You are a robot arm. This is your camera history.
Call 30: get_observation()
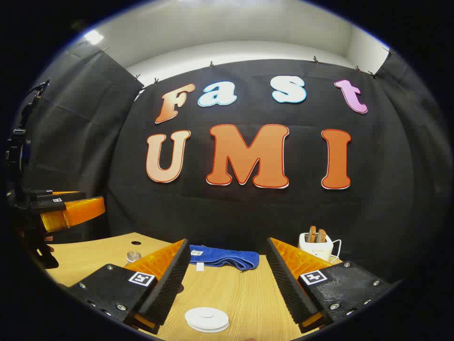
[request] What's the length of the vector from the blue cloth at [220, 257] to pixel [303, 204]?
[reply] ~41.9 centimeters
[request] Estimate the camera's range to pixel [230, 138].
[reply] Close to 67.3 centimeters.
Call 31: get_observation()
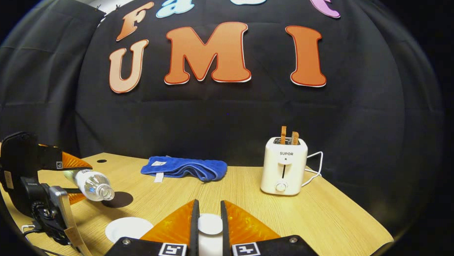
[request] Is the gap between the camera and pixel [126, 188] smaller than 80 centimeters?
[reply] Yes
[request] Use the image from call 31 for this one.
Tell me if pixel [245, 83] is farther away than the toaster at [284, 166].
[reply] Yes
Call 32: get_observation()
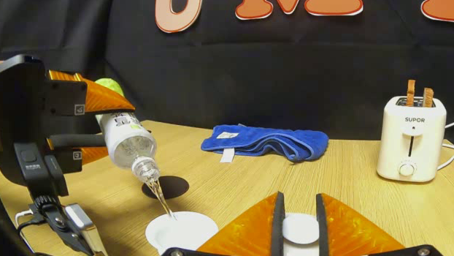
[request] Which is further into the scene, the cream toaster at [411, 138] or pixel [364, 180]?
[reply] Pixel [364, 180] sits farther back.
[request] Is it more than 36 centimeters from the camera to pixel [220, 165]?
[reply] Yes
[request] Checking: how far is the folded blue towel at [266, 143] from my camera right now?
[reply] It's roughly 57.4 centimeters from the lens.
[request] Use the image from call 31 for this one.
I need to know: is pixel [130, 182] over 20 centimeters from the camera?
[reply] Yes
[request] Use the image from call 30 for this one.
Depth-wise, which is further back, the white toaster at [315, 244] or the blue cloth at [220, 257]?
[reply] It would be the blue cloth.
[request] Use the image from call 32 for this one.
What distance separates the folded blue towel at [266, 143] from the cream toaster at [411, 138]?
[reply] Just about 34.7 centimeters.
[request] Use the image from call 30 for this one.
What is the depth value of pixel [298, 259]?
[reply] Estimated at 9.0 centimeters.
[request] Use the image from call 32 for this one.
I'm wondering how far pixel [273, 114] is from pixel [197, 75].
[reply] Close to 29.4 centimeters.
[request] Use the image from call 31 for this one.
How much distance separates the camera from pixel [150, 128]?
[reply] Somewhere near 66.2 centimeters.
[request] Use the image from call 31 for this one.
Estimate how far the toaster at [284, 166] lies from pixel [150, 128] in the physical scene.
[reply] Approximately 58.7 centimeters.
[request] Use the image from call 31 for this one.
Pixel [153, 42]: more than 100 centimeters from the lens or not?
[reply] No
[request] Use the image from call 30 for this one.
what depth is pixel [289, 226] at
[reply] About 55.9 centimeters.
